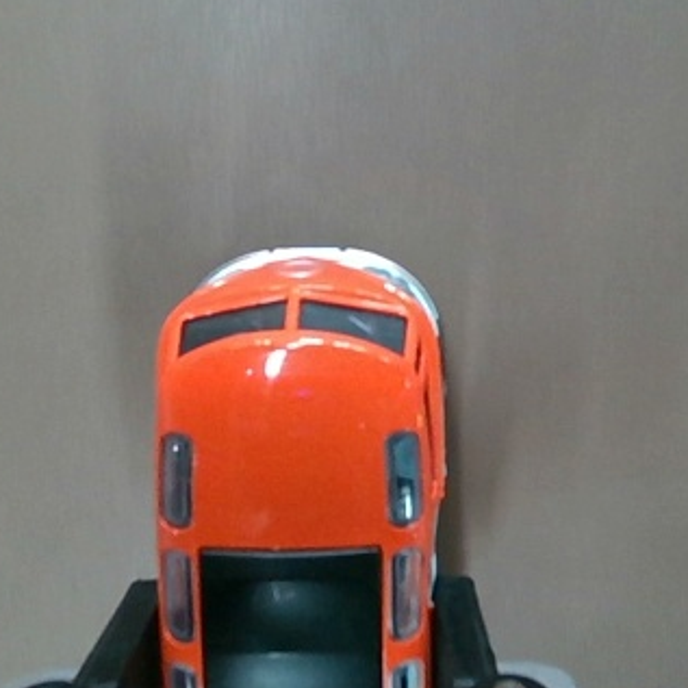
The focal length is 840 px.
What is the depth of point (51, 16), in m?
0.17
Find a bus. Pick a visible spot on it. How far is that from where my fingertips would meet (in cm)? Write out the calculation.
Where the fingertips would meet: at (303, 622), depth ≈ 16.4 cm
Bus: at (298, 361), depth ≈ 12.3 cm
Forward = object depth - fingertip depth = 12.3 - 16.4 = -4.1 cm
Right of the fingertips ≈ 0.2 cm
Down from the fingertips ≈ -5.4 cm
Straight-line distance = sqrt(forward^2 + right^2 + down^2) = sqrt((-4.1)^2 + 0.2^2 + (-5.4)^2) = 6.8 cm
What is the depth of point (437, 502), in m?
0.16
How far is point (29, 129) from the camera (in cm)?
17.2
